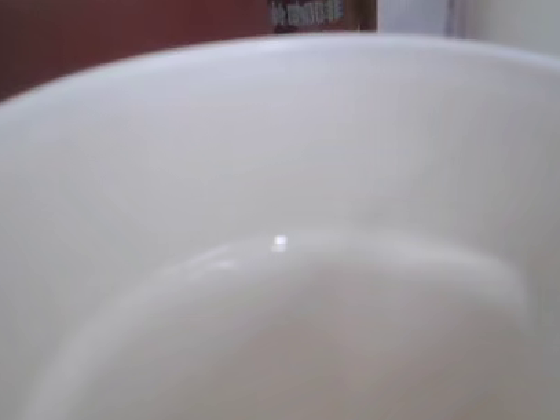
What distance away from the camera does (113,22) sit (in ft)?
0.393

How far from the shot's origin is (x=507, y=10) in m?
0.149

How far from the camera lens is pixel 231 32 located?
0.136 metres

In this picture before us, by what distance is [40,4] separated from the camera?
4.57 inches

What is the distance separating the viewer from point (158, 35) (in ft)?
0.407

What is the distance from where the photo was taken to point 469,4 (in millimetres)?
157

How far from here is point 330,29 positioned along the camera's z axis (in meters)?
0.228

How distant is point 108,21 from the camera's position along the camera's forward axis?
4.70 inches

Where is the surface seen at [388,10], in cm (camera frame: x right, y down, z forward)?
(5.3, -9.6, 32.9)

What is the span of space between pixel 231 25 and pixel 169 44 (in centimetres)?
1.6

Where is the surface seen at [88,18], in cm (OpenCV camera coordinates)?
(-3.2, -3.2, 11.8)

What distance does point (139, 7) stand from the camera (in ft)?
0.397

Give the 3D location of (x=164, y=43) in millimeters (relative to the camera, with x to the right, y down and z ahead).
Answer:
(-21, -30, 125)
